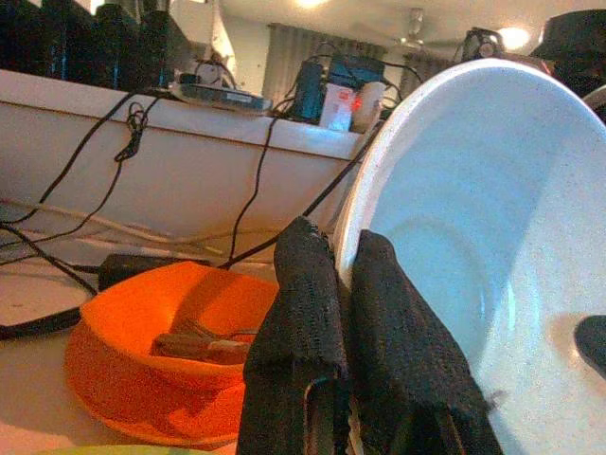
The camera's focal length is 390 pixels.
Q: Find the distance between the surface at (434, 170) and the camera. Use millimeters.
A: 142 millimeters.
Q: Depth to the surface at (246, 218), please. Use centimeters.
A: 52.4 centimeters.
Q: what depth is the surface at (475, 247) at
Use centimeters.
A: 16.2 centimeters.
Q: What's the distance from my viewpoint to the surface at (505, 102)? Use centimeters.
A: 12.5 centimeters.
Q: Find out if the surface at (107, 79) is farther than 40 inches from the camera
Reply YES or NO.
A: NO.
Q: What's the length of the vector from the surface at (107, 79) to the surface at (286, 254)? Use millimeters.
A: 549 millimeters.
